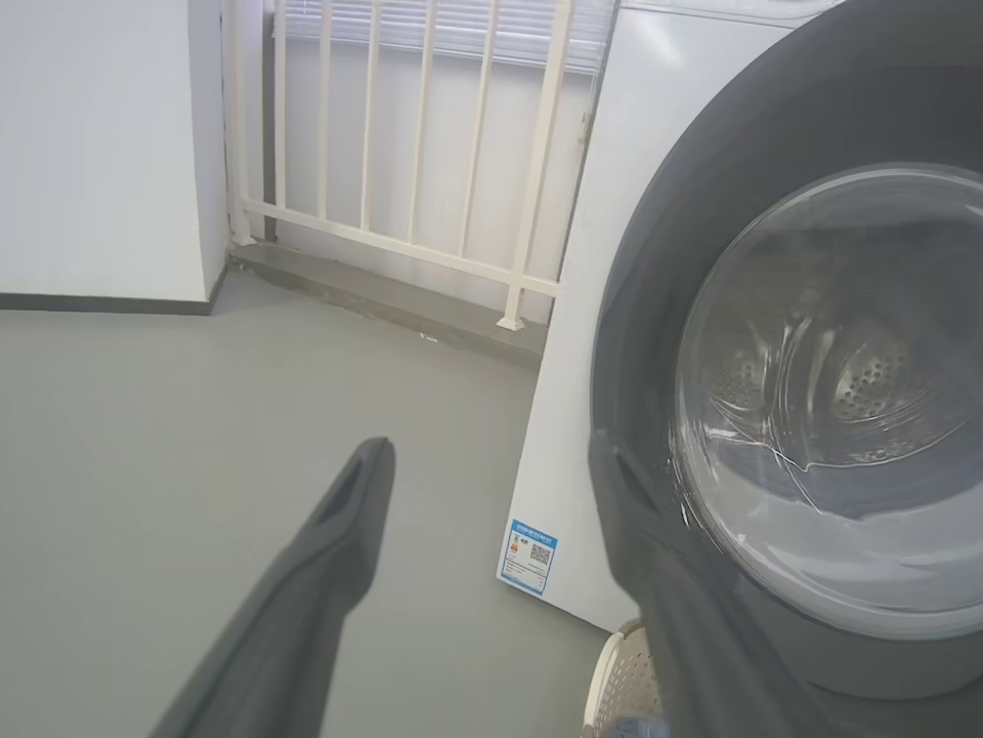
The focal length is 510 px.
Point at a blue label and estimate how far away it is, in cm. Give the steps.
Position in the image: (529, 555)
Edges: (503, 552), (551, 565)
Span in the image = sqrt((551 - 503)^2 + (565 - 552)^2) = 50 px
Real span ≈ 7.0 cm
Distance = focal length * real span / span in the image = 510 * 7.0 / 50 = 71.4 cm
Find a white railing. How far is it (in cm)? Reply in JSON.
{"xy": [418, 154], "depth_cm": 156.2}
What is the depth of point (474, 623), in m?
0.686
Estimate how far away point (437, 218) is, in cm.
164.2
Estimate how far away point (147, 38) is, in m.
1.181
